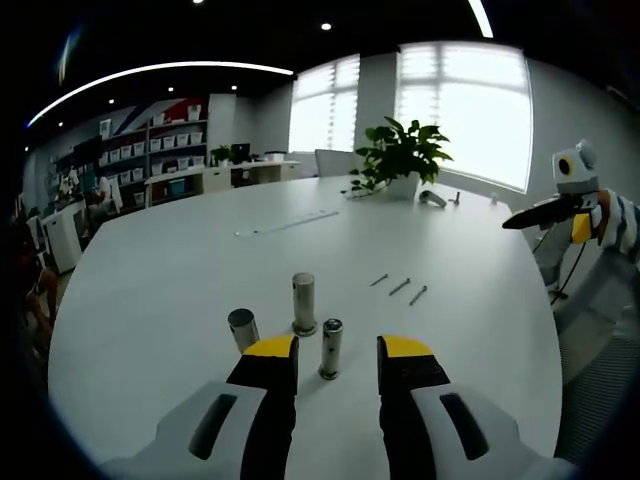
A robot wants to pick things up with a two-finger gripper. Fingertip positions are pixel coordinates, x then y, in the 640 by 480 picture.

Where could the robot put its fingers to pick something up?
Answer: [[286, 300], [323, 302]]

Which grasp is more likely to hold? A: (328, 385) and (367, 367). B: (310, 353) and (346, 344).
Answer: B

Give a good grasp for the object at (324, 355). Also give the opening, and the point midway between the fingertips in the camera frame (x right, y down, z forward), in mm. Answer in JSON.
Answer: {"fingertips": [[306, 349], [353, 353]], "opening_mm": 36, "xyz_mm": [-3, 81, 145]}

